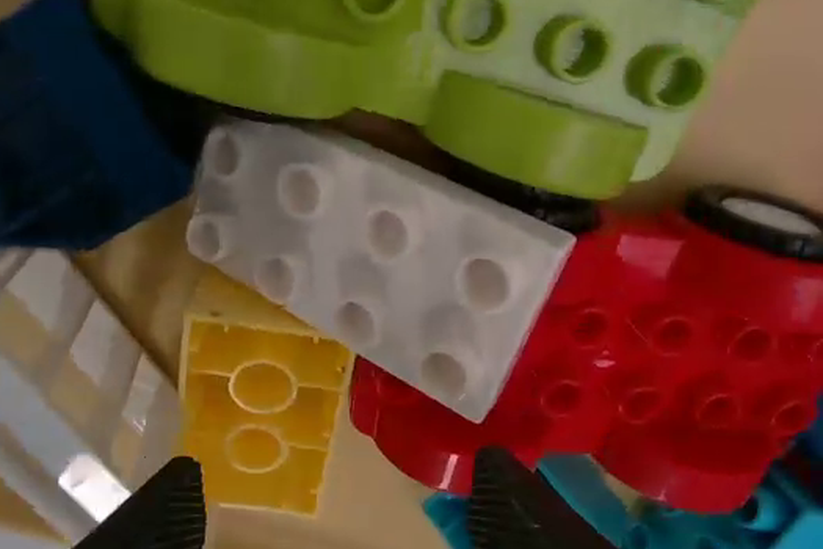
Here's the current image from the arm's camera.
Must the jaws be moved left so they line up with the yellow block at (261, 416)?
=> Yes.
Horizontal and vertical move so the jaws point at the white block at (369, 250)?
=> Right 0.5 centimeters, up 3.1 centimeters.
